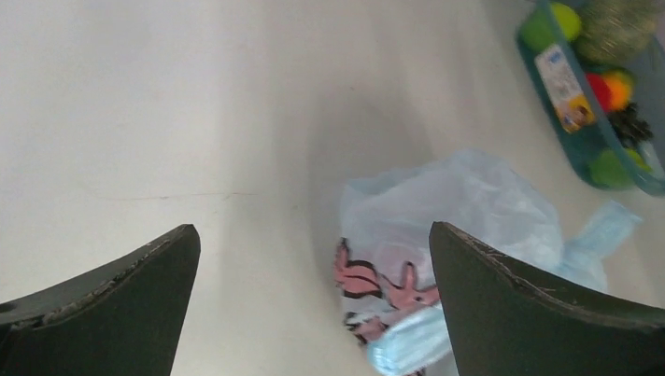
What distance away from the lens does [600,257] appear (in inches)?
14.23

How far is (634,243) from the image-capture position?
0.600 meters

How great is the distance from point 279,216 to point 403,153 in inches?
7.15

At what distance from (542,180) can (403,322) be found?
402 mm

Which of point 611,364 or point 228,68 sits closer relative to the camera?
point 611,364

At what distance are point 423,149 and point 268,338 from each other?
0.291 m

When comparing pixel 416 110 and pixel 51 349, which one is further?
pixel 416 110

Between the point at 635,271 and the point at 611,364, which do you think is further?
the point at 635,271

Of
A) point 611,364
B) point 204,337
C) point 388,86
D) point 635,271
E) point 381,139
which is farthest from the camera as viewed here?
point 635,271

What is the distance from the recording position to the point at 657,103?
2.224 feet

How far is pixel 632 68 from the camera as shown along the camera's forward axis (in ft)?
2.314

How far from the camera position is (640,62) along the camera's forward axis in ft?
2.287

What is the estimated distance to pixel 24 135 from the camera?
33.6 centimetres

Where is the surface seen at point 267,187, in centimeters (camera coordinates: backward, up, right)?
(-40.8, 0.1, -6.6)

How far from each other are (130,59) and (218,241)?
8.22 inches

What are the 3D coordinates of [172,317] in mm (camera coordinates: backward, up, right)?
(-121, -40, -49)

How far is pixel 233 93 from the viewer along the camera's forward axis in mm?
431

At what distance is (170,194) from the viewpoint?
1.204 feet

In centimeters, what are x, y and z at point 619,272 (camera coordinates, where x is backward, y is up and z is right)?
(-56.5, -11.7, 39.5)

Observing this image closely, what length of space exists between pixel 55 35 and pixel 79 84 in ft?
0.192

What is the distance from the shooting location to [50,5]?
387 mm

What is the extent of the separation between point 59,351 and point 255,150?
0.357m

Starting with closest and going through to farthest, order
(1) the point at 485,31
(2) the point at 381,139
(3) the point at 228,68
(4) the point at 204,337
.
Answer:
(4) the point at 204,337 → (3) the point at 228,68 → (2) the point at 381,139 → (1) the point at 485,31
